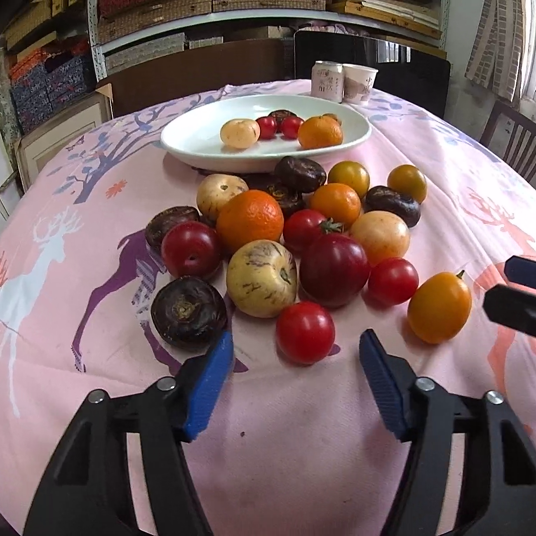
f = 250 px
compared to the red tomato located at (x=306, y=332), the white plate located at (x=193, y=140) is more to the left in this shot.
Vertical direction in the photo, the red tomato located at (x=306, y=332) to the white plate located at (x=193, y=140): up.
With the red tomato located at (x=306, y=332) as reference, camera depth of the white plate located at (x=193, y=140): farther.
